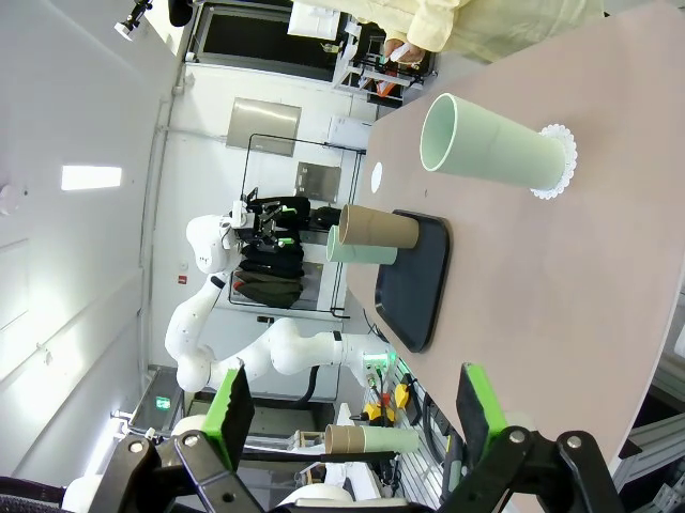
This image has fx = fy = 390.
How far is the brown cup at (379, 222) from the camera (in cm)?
80.3
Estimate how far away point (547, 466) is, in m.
0.09
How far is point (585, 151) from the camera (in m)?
0.36
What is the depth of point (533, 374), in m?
0.42
